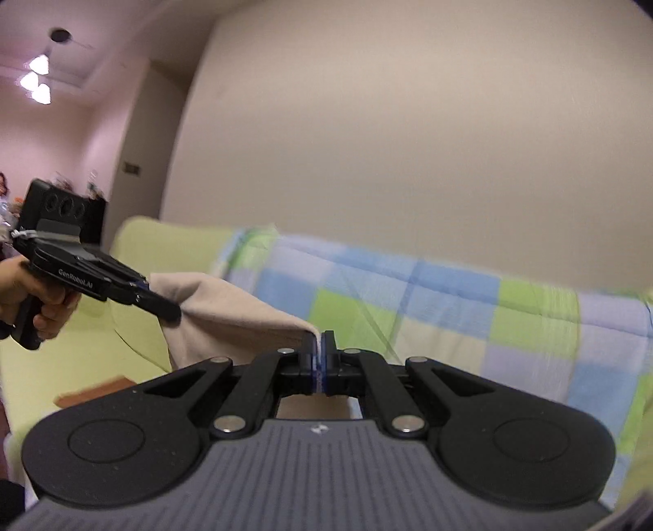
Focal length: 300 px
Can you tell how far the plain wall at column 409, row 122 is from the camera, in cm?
84 centimetres
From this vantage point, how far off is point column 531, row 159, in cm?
66 centimetres
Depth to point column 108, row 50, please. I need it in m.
1.70 metres
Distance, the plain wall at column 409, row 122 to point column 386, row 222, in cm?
33 centimetres
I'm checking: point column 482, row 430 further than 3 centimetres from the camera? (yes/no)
Yes
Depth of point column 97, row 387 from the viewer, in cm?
55 centimetres
